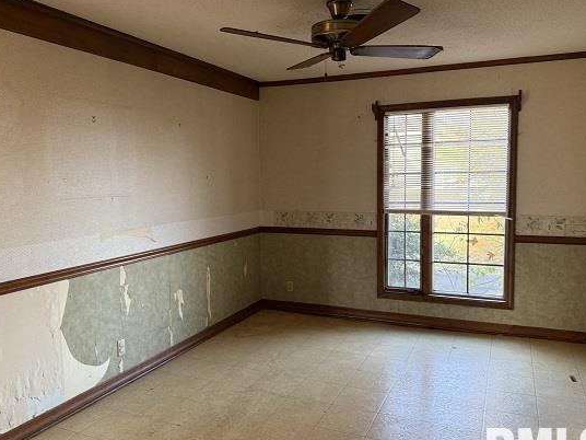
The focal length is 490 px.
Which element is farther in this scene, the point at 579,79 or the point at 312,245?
the point at 312,245

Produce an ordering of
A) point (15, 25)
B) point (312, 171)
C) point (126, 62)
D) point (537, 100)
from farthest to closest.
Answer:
point (312, 171) > point (537, 100) > point (126, 62) > point (15, 25)

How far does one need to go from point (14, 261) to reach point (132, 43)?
173 centimetres

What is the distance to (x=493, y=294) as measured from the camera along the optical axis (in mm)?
4469

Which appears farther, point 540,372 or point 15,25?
point 540,372

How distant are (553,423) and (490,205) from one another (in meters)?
2.02

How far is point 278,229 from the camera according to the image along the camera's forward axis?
5.28 meters

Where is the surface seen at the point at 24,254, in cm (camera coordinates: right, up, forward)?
(-153, -20, 280)

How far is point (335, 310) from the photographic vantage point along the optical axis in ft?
16.6

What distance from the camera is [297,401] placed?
10.5ft

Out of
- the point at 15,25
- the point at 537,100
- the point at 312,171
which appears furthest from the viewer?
the point at 312,171

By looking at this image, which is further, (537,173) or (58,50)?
(537,173)

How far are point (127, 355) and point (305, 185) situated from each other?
2455 millimetres

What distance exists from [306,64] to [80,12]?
55.4 inches

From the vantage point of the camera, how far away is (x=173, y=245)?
4.01 metres

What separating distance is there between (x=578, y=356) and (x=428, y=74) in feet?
8.97

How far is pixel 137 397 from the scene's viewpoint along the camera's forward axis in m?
3.30

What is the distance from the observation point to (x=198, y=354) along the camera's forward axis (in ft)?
13.3

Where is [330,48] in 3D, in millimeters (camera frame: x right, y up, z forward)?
(224, 1013, 2873)

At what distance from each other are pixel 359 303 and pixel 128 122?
2.82m

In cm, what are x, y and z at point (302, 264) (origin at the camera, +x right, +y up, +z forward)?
(10, -47, 519)

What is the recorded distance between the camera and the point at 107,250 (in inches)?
133

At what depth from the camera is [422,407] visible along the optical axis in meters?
3.08
